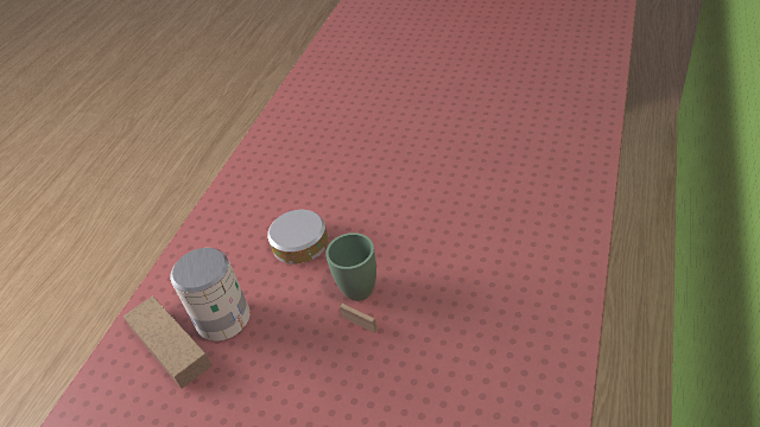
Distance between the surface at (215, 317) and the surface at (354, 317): 17.6cm
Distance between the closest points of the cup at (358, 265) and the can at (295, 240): 6.0cm
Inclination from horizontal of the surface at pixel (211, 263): 0 degrees
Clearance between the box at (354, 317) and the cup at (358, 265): 1.6cm
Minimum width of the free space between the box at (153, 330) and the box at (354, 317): 17.7cm
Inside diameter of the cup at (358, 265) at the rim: 5.6cm
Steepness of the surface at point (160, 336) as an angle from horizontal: 0 degrees
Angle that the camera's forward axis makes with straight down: 46 degrees
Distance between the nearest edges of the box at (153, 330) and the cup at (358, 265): 18.6cm
